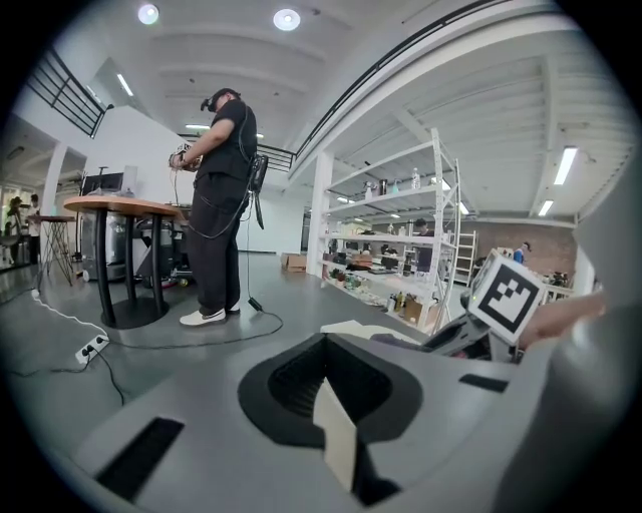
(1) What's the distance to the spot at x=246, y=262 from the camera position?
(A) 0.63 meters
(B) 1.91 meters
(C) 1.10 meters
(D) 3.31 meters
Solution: D
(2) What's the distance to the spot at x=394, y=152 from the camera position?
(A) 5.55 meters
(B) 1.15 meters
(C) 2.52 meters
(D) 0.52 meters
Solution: C
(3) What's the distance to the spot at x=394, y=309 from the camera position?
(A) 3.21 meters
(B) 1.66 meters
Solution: B
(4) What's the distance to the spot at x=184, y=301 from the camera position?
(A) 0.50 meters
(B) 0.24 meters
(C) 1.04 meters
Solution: C
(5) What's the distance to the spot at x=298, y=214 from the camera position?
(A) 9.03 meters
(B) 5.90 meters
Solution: B
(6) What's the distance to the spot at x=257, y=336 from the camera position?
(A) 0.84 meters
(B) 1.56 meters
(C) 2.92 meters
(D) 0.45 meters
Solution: A
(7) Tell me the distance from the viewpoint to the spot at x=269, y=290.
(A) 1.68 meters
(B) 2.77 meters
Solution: A
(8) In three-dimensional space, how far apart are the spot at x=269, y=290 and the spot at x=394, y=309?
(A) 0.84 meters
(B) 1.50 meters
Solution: B
